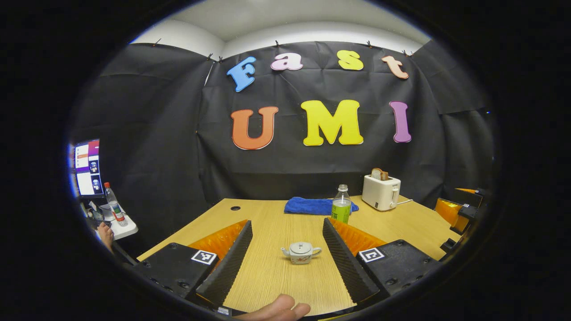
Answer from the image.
**Question:** Check which of the white toaster at (380,191) and the folded blue cloth at (312,205) is farther from the camera.
**Answer:** folded blue cloth

**Question:** Check which of the spot at (257,176) and the small white teapot at (301,253) is farther from the camera.
**Answer:** spot at (257,176)

**Question:** Check which of the spot at (323,264) and the spot at (259,167) is farther from the camera.
**Answer:** spot at (259,167)

**Question:** Check which of the spot at (167,151) and the spot at (191,113) is farther from the camera.
**Answer:** spot at (191,113)

**Question:** distance camera the spot at (281,83)
Measure in cm. Leave out the unit.
**Answer:** 77

